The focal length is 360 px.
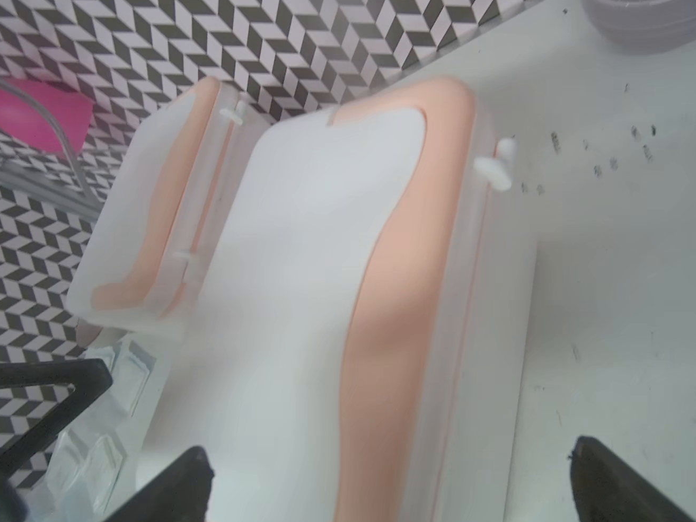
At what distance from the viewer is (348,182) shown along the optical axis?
16.0cm

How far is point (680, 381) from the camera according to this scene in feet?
0.607

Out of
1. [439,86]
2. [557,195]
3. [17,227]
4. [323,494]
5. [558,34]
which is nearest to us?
[323,494]

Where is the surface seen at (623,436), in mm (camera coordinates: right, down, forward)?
(153, 91, 191)

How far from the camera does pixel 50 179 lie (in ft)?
2.233

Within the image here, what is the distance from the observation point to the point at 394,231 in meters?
0.134

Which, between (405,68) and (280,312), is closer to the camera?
(280,312)

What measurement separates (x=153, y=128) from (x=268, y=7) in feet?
0.575

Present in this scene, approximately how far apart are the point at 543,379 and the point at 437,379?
0.144m

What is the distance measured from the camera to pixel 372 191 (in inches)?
5.84

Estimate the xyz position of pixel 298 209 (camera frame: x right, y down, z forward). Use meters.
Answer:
(-0.024, -0.024, 0.177)

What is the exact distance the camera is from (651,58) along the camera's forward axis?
253 mm

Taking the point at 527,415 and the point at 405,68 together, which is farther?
the point at 405,68

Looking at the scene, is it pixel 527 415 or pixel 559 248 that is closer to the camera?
pixel 527 415

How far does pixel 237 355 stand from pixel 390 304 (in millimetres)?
84

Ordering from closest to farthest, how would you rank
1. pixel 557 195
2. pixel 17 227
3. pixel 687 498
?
pixel 687 498
pixel 557 195
pixel 17 227

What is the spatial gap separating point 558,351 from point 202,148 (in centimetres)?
30.4

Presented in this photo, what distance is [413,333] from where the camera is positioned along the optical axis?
0.119 m

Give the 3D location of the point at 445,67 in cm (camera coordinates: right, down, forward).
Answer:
(10.7, -19.5, 37.7)

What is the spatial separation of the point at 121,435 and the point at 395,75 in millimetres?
552

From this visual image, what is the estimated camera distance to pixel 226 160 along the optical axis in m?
0.316

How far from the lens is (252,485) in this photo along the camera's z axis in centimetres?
13.9

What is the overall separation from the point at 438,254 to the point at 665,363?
0.557 ft
